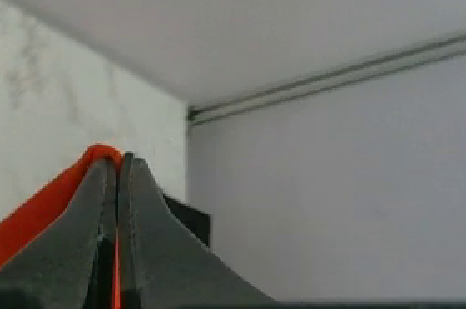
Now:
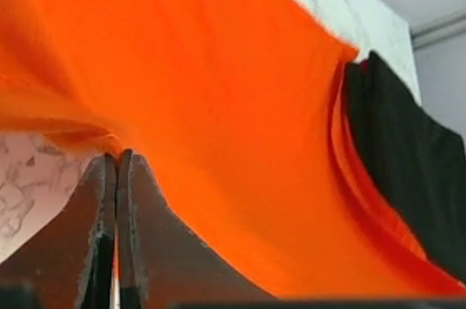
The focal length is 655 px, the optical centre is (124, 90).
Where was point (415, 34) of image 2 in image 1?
[196, 110]
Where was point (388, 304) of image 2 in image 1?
on the gripper
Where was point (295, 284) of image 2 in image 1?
out of view
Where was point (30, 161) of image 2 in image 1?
out of view
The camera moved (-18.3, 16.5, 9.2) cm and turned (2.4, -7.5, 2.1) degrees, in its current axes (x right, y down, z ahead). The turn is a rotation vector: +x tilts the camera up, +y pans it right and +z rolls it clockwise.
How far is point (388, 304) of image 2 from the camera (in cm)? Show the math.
In image 1: it moves with the camera, so can't triangulate
Depth by eye ≈ 3.4 cm
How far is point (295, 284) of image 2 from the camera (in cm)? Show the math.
In image 1: out of view, so can't triangulate
Depth by eye ≈ 57.6 cm
